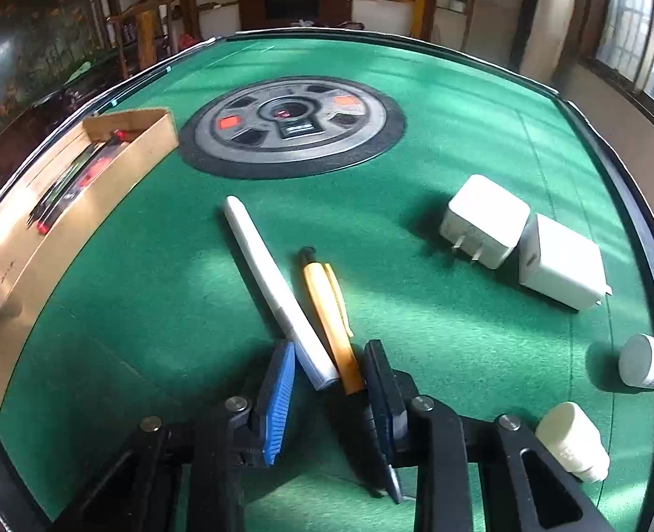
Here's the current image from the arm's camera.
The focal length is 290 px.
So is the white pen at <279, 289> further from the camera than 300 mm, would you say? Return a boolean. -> false
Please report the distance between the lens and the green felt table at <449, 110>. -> 276 mm
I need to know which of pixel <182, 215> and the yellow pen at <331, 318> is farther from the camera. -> pixel <182, 215>
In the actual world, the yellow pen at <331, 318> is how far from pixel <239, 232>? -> 74 mm
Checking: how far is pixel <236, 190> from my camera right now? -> 193 mm
